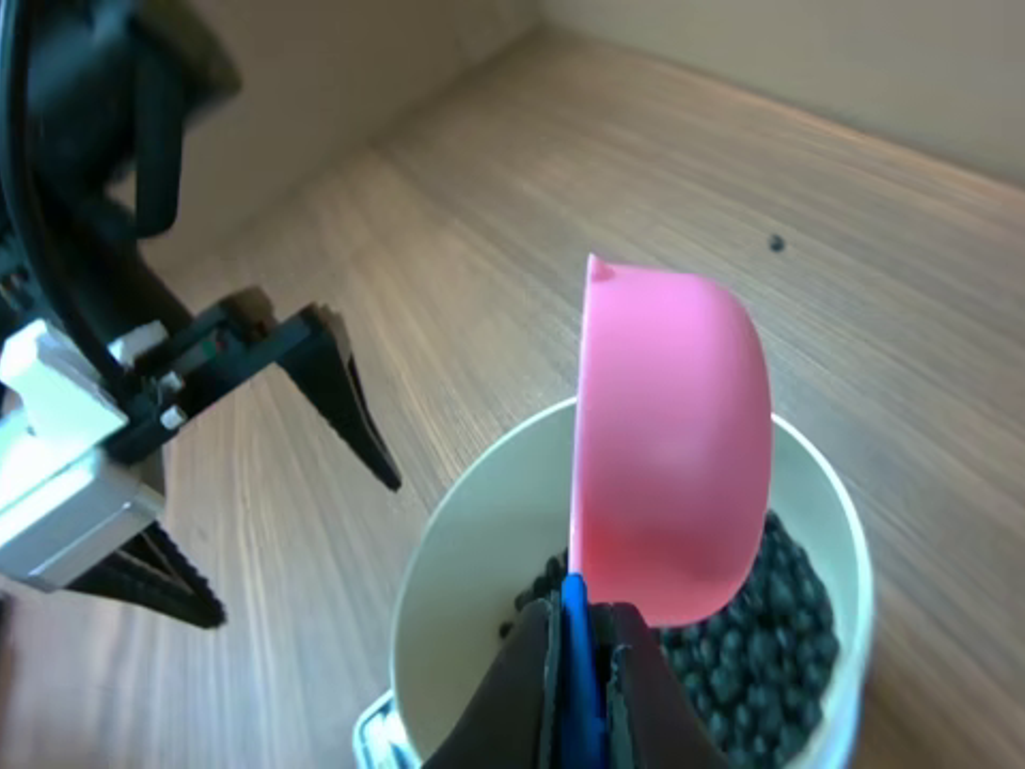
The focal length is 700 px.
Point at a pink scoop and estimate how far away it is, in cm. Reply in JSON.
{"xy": [673, 398], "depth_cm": 12.4}
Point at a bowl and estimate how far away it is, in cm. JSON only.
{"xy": [498, 522], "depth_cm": 29.8}
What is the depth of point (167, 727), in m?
0.398
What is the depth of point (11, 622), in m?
0.521
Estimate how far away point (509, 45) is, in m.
0.862
